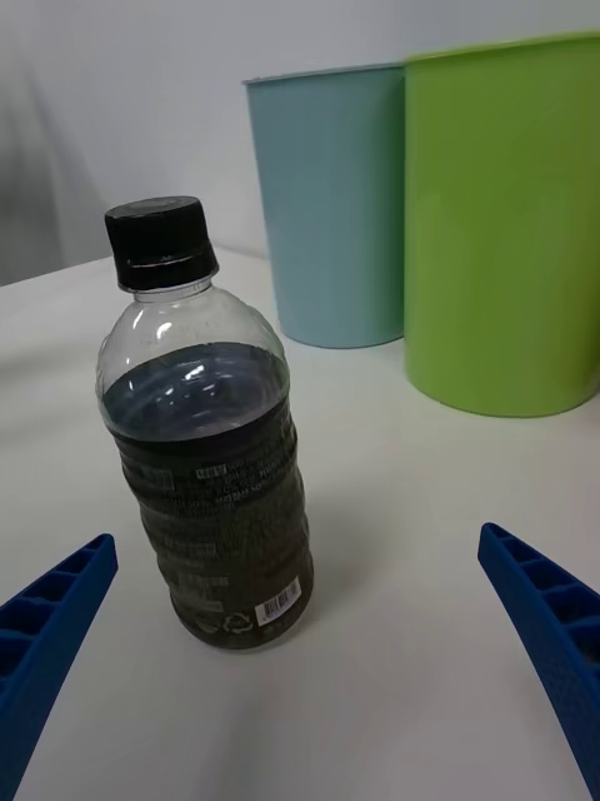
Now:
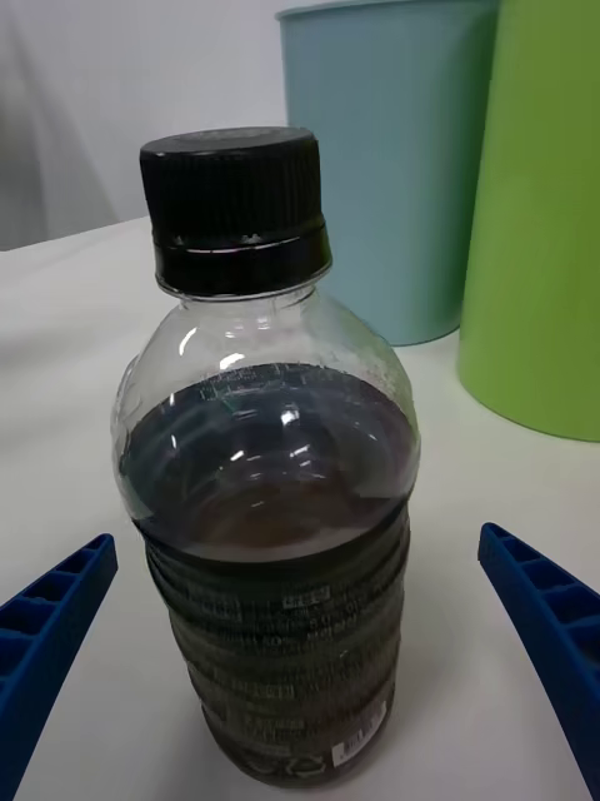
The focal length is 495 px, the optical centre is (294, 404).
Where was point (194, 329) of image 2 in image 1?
[141, 312]
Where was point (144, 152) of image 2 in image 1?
[107, 216]
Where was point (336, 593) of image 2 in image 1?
[231, 471]
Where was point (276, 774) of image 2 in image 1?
[218, 632]
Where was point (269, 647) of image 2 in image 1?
[194, 509]
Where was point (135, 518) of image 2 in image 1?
[110, 427]
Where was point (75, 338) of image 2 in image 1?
[84, 349]
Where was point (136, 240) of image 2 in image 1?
hidden
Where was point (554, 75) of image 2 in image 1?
[437, 134]
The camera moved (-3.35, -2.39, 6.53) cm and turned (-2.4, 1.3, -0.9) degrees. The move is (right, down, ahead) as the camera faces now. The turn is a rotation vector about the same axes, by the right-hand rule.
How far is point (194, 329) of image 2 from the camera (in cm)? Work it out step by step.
In image 1: (141, 312)
Lens distortion: small
Corrected for the turn = (141, 312) rotated by (2.4, -1.3, 0.9) degrees = (129, 287)
Parallax in x = 129 - 194 = -65 px
Pixels from centre = 129 - 294 = -165 px
Depth = (focal length × move right - pixels from centre × move ahead) / parallax = (495 × (-3.35) - (-165) × 6.53) / (-65) = (-1658.25 - (-1077.45)) / (-65) = -580.8 / (-65) = 8.9 cm
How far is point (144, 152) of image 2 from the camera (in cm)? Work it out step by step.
In image 1: (107, 216)
Lens distortion: small
Corrected for the turn = (107, 216) rotated by (2.4, -1.3, 0.9) degrees = (94, 187)
Parallax in x = 94 - 144 = -50 px
Pixels from centre = 94 - 294 = -200 px
Depth = (focal length × move right - pixels from centre × move ahead) / parallax = (495 × (-3.35) - (-200) × 6.53) / (-50) = (-1658.25 - (-1306)) / (-50) = -352.25 / (-50) = 7.0 cm
